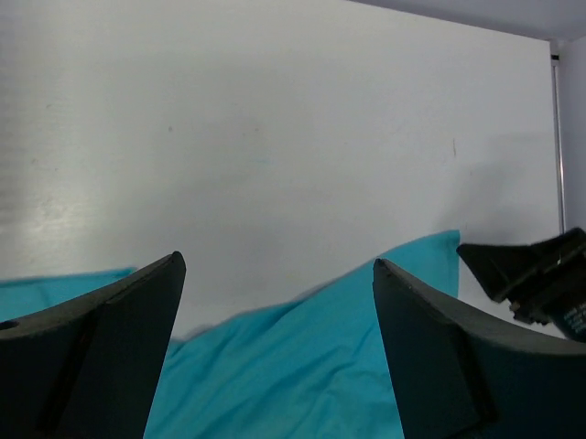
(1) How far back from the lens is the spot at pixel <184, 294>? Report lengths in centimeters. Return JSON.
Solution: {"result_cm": 32.5}
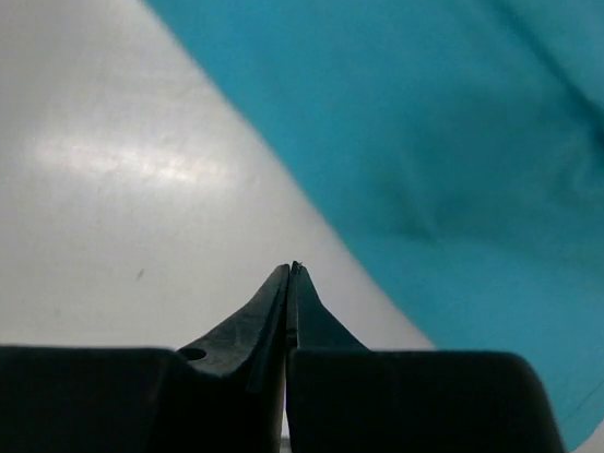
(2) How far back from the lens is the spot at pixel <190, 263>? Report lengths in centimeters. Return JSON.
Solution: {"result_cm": 23.7}
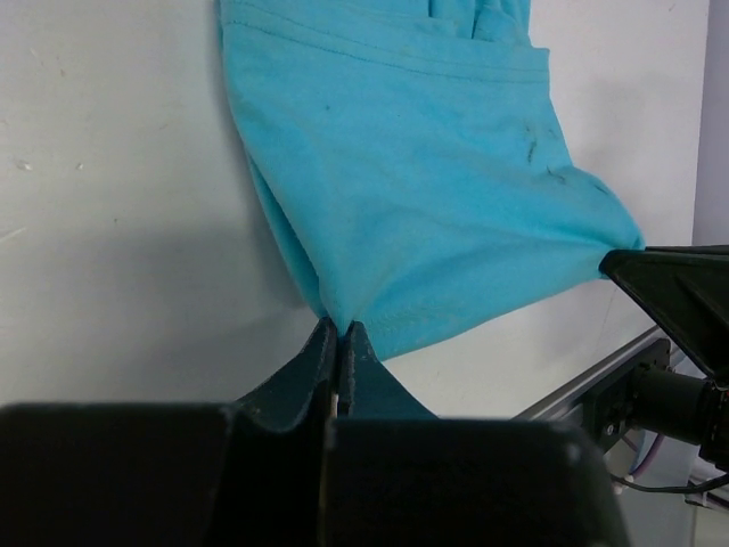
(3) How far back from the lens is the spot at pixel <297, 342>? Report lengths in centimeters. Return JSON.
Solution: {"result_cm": 20.2}
